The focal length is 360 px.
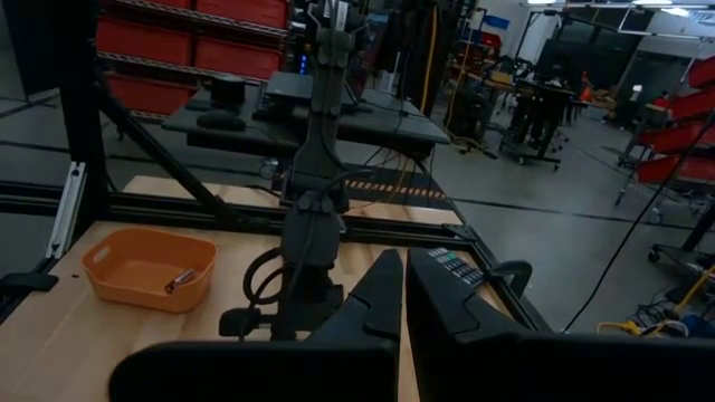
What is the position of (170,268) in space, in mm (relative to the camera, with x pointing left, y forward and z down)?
(287, 546, 99)

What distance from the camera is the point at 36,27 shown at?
2912 mm

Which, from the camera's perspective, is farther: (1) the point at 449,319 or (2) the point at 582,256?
(2) the point at 582,256

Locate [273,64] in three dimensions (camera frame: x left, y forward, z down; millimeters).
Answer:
(572, 2365, -905)

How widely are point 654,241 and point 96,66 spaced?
13.145 feet

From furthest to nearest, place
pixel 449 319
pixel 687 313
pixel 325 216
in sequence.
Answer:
1. pixel 687 313
2. pixel 325 216
3. pixel 449 319

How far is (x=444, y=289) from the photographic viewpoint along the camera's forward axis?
0.253ft

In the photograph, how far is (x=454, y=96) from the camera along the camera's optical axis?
460.3cm

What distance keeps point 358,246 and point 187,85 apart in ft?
6.983

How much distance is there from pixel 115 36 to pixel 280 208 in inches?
84.49

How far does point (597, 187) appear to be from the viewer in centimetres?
421.3

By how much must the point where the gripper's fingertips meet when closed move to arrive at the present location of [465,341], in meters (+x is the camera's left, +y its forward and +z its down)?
(-0.006, -0.052, 0.003)

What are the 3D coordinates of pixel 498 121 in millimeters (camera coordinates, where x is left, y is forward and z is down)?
(-1851, 4879, -1100)

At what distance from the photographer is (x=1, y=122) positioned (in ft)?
8.526

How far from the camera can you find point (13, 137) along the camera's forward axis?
7.993ft

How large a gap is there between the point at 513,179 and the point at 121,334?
3.945 metres

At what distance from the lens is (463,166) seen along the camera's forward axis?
3.876 meters

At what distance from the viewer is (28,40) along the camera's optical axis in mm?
2919

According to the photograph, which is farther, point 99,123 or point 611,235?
point 611,235

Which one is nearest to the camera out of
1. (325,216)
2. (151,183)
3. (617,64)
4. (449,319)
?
(449,319)

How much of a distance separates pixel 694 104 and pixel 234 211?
420.4 cm

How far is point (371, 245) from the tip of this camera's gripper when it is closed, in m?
0.634

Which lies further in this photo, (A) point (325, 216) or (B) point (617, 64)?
(B) point (617, 64)

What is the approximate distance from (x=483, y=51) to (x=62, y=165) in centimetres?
449.3

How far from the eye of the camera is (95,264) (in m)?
0.485

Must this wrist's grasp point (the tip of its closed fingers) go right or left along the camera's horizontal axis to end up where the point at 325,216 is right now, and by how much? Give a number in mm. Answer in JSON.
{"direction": "left", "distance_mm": 47}

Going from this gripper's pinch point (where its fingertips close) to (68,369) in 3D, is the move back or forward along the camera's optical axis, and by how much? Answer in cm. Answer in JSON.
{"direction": "forward", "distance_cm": 28.6}
